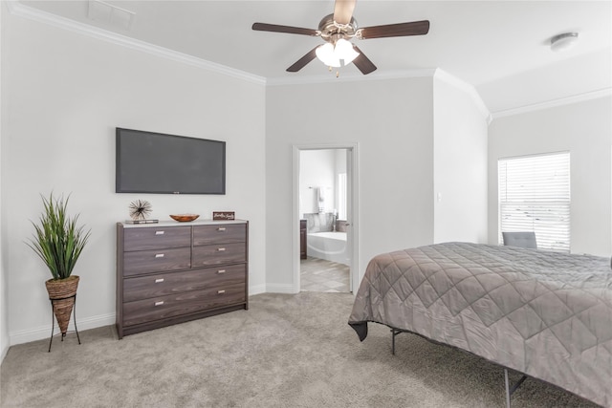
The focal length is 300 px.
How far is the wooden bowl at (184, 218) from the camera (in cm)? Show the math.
Endpoints: (169, 216), (199, 216)
Actual span ≈ 31.2 cm
Apparent span = 199 - 169 = 30 px
Depth = focal length * actual span / apparent span = 300 * 31.2 / 30 = 312.0 cm
